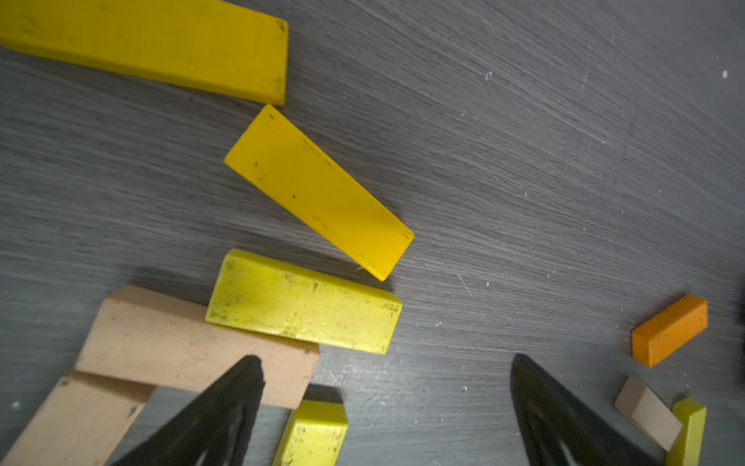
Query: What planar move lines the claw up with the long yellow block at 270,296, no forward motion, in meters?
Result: 0.050 m to the left and 0.007 m up
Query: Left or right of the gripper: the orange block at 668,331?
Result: right
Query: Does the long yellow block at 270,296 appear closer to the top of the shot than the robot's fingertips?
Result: yes
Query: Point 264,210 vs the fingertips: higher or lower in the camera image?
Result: higher
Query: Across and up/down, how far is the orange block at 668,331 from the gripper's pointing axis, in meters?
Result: 0.258 m to the right and 0.095 m down
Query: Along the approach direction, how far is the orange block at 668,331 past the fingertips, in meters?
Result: 0.103 m
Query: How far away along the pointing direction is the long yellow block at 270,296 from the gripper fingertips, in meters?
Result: 0.030 m
